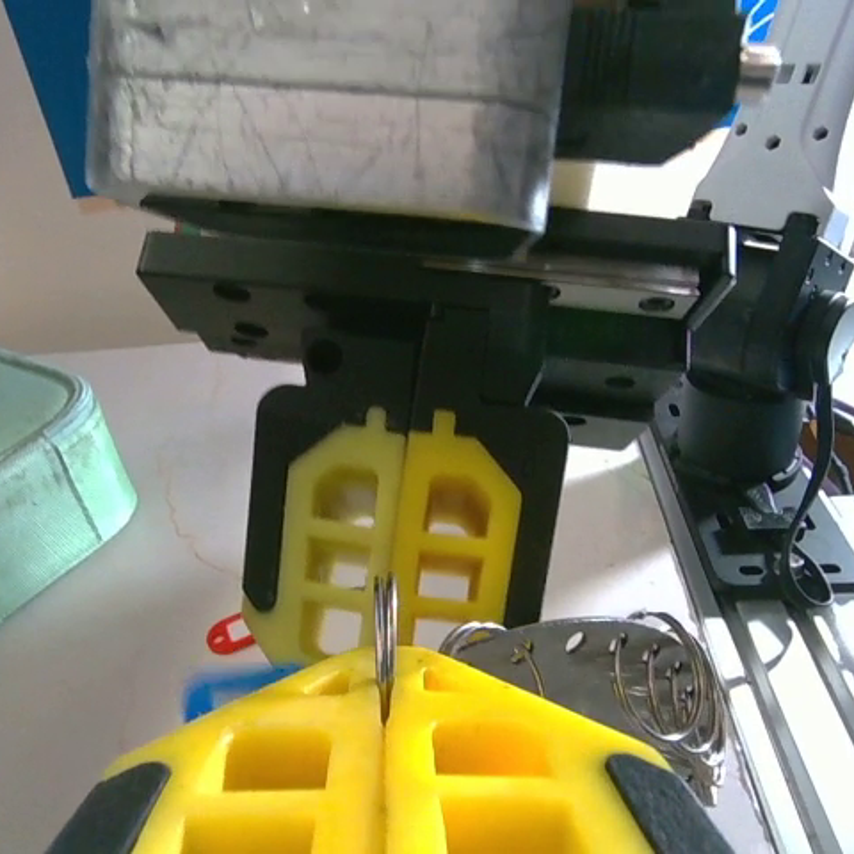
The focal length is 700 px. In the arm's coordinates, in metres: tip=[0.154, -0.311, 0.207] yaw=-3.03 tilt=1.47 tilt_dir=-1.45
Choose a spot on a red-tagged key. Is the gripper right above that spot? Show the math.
Red-tagged key: at (223, 644)
Where the gripper would land: (388, 686)
Offset right in the image ≈ -0.109 m
Offset up in the image ≈ 0.182 m
Image right, in the arm's axes = (cos(yaw), sin(yaw)) = (cos(-3.03), sin(-3.03)) = (-0.994, -0.111)
Image up, in the arm's axes = (-sin(yaw), cos(yaw)) = (0.111, -0.994)
Move = offset right × image right + offset up × image up = -0.109 × (-0.994, -0.111) + 0.182 × (0.111, -0.994) = (0.129, -0.169) m
New position = tip + move = (0.154, -0.311) + (0.129, -0.169) = (0.283, -0.480) m
Length of the move = √(0.129² + (-0.169)²) = 0.213 m
Lined up (within 0.02 m)? 0.213 ≥ 0.02, so no
